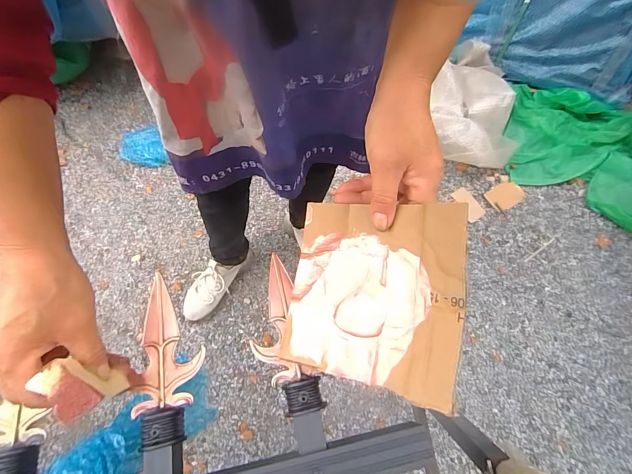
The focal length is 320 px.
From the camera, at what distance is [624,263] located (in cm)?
104.4

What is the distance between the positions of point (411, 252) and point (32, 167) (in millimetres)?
308

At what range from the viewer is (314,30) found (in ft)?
1.12

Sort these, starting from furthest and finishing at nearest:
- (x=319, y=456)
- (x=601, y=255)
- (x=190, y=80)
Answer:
(x=601, y=255) → (x=190, y=80) → (x=319, y=456)

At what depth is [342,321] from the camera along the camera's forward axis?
0.966 ft

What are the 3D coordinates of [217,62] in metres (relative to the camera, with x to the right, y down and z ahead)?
(-0.111, -0.196, 0.358)

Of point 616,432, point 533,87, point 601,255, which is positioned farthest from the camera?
point 533,87

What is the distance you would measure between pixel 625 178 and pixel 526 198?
323mm

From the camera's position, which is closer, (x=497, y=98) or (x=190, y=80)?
(x=190, y=80)

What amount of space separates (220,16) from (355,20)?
0.14 m

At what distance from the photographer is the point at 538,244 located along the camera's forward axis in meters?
1.05

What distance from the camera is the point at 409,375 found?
0.833ft

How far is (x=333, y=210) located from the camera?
307mm

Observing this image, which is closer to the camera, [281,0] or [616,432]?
[281,0]

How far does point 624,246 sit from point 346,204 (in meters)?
1.24

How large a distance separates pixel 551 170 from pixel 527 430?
85.5cm

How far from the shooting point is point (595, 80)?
1174 mm

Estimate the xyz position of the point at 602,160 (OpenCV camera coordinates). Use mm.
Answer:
(993, -267, 1111)

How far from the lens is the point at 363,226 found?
0.30 meters

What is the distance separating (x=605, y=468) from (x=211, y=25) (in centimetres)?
133.5

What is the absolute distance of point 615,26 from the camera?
104.1cm

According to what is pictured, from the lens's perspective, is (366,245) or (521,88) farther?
(521,88)

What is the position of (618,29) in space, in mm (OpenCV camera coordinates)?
(982, -675, 1039)
